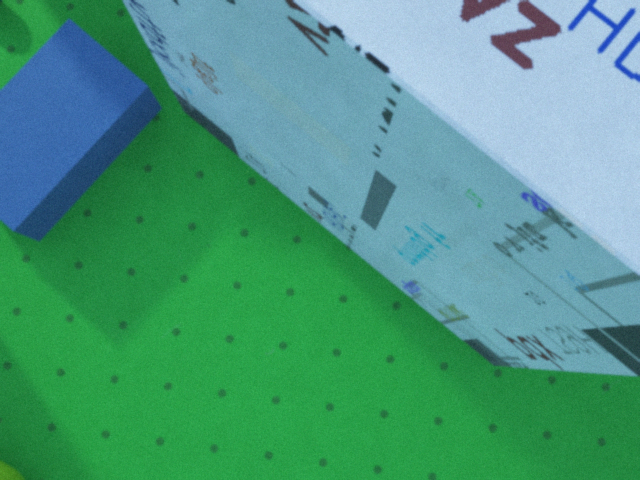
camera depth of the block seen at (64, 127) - 31.9 centimetres
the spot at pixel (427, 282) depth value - 27.9 centimetres
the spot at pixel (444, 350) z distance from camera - 33.8 centimetres
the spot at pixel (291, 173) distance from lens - 28.7 centimetres
